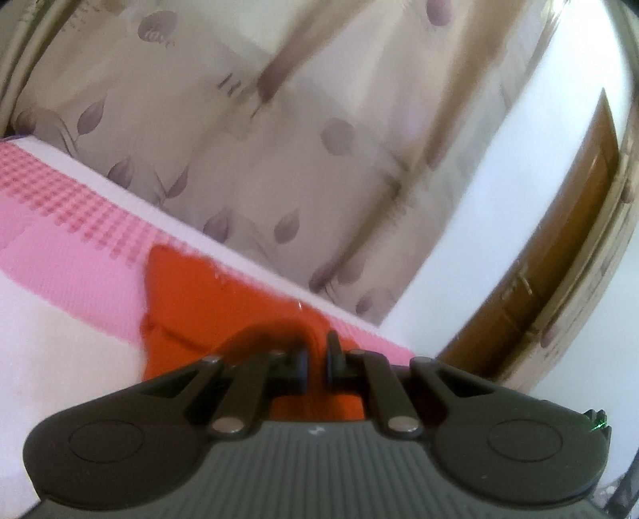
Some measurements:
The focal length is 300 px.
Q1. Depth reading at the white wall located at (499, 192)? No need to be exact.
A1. Relative to the camera, the white wall located at (499, 192) sits at a depth of 808 mm.

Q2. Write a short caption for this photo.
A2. A gripper reaches toward orange fabric on a pink and white bed.

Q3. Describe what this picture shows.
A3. A dark gripper reaches over a bed with a pink and white cover and a piece of orange fabric on it, with patterned curtains and a brown door behind.

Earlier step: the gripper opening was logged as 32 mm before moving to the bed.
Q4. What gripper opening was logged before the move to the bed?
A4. 32 mm

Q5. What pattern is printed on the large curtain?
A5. Leaves on thin stems

